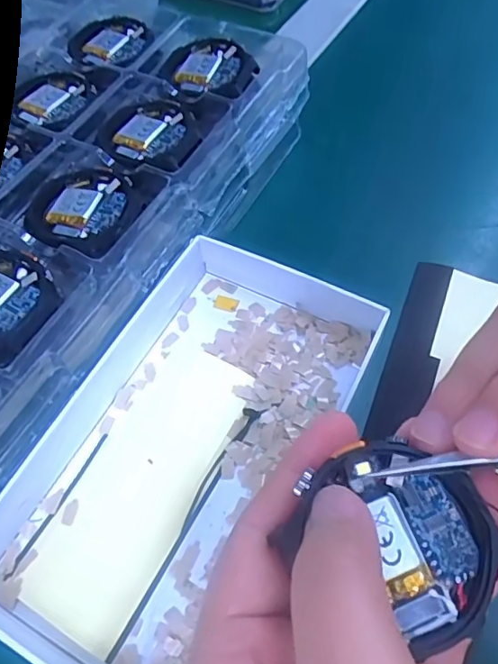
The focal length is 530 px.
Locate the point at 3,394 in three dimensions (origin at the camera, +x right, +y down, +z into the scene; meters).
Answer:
(-0.096, 0.024, 0.206)

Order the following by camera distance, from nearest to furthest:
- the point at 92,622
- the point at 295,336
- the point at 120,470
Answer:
1. the point at 92,622
2. the point at 120,470
3. the point at 295,336

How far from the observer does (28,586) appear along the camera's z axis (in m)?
0.194

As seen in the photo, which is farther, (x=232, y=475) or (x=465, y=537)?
(x=232, y=475)

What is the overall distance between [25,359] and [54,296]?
0.099 feet

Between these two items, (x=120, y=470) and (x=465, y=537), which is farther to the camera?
(x=120, y=470)

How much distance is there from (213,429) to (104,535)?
0.193 feet

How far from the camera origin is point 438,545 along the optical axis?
131mm

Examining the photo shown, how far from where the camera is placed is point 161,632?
0.188 m

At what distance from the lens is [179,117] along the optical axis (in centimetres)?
28.0

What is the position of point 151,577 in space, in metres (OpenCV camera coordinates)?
(-0.036, 0.091, 0.195)

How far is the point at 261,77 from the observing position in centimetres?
30.5

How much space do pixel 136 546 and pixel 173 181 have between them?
15.8 centimetres

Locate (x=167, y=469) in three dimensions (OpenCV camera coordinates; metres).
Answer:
(-0.033, 0.056, 0.215)

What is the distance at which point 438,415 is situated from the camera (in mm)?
136

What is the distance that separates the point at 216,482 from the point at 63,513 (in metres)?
0.061

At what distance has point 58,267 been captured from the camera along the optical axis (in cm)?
23.4

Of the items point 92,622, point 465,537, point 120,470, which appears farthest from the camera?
point 120,470

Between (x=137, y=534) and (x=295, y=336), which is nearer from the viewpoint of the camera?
(x=137, y=534)

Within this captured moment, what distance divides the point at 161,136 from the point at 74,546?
199 mm

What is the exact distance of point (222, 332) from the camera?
25.4 centimetres

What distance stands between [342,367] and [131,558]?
118 mm

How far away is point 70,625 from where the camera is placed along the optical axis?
0.184m
